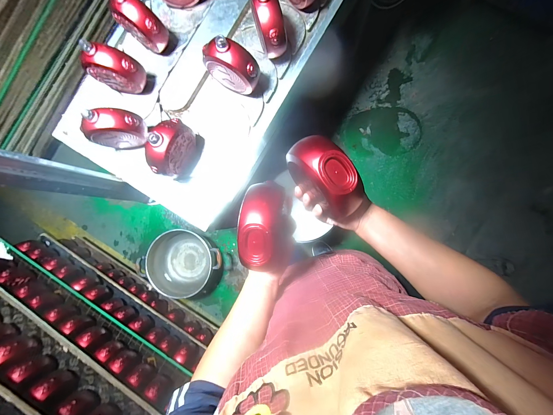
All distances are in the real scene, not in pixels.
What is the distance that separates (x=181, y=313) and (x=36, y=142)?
1.137m

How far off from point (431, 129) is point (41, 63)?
1.910 meters

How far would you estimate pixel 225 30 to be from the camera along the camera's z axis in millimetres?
644

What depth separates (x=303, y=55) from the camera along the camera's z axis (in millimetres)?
622

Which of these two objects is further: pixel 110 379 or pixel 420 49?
pixel 420 49

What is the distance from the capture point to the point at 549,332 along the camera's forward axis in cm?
17.8

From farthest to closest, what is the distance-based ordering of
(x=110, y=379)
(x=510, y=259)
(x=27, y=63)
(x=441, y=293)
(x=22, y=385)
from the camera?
(x=510, y=259) > (x=27, y=63) > (x=110, y=379) > (x=22, y=385) > (x=441, y=293)

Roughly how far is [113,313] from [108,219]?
0.616 metres

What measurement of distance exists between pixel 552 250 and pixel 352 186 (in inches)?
61.41

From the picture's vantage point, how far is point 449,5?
3.400ft

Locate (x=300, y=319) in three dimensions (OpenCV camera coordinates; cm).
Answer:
(3.0, 14.2, 29.8)

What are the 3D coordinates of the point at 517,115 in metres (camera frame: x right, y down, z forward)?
(1.322, -0.504, 1.289)

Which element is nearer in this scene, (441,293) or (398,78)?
(441,293)

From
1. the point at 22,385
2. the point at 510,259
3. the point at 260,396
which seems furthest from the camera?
the point at 510,259

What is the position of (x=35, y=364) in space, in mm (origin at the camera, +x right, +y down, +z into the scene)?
(-662, 432, 646)

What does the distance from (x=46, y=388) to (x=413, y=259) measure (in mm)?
913

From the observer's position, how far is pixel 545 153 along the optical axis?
1219 millimetres

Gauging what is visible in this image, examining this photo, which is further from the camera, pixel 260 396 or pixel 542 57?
pixel 542 57

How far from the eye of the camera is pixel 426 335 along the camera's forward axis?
20.9 centimetres

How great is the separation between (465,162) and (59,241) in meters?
2.009

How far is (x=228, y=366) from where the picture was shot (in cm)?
33.3

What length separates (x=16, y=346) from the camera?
25.39 inches

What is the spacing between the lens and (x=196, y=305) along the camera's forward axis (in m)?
1.271
